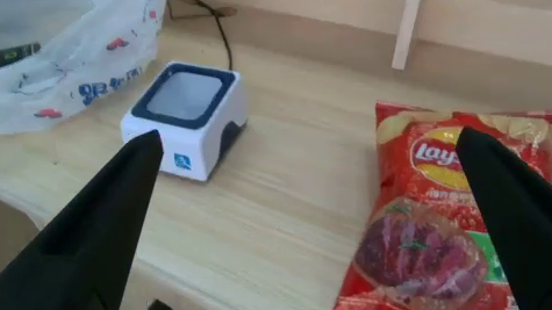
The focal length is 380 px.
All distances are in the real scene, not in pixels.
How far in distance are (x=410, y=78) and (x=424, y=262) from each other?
0.319 metres

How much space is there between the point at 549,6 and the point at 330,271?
1.412 feet

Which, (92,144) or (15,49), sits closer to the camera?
(92,144)

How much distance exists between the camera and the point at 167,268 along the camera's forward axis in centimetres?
33.2

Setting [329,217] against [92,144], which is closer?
[329,217]

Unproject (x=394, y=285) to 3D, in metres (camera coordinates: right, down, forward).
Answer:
(0.082, 0.089, 0.260)

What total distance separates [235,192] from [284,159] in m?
0.066

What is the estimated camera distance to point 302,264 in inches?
12.86

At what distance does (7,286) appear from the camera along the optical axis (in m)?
0.069

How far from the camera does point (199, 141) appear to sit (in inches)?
13.90

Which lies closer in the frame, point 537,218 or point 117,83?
point 537,218

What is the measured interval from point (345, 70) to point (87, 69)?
1.074 feet

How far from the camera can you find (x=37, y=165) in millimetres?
425

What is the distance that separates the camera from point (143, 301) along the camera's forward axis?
396 mm

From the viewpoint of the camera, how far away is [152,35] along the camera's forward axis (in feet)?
1.633

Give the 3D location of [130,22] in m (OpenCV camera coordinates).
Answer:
(-0.177, -0.162, 0.471)

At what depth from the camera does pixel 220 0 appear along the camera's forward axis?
70.9cm

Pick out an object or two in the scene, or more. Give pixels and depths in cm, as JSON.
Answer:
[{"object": "chips", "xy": [443, 232], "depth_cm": 25.5}, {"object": "scanner", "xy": [184, 120], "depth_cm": 37.1}]
